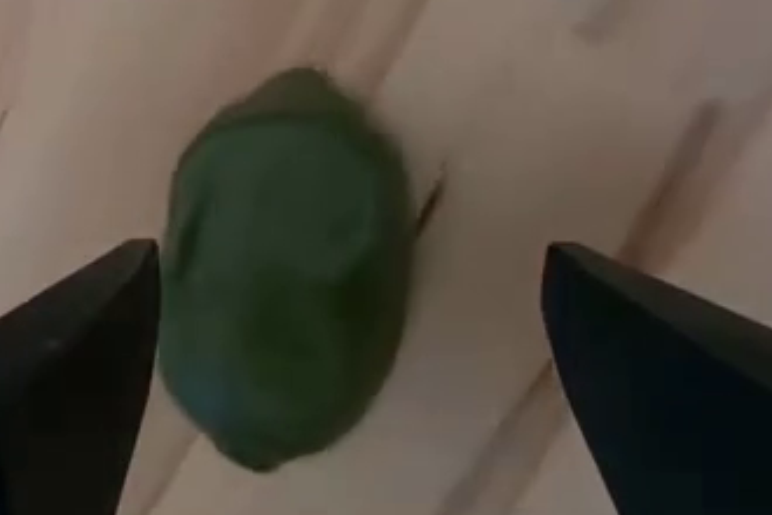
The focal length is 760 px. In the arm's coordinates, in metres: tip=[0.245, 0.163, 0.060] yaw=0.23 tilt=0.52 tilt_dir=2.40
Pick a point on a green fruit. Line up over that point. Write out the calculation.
Green fruit: pixel (288, 263)
Spot straight below the gripper: (422, 259)
Error right in the picture ≈ -0.021 m
Error up in the picture ≈ 0.000 m
Picture right, in the arm's axes = (cos(yaw), sin(yaw)) = (cos(0.23), sin(0.23)) = (0.974, 0.228)
Picture up, in the arm's axes = (-sin(yaw), cos(yaw)) = (-0.228, 0.974)
Move = error right · picture right + error up · picture up = -0.021 · (0.974, 0.228) + 0.000 · (-0.228, 0.974) = (-0.020, -0.005) m
New position = tip + move = (0.245, 0.163) + (-0.020, -0.005) = (0.225, 0.158) m
Length of the move = √((-0.020)² + (-0.005)²) = 0.021 m
Lined up before moving (within 0.02 m)? 0.021 ≥ 0.02, so no
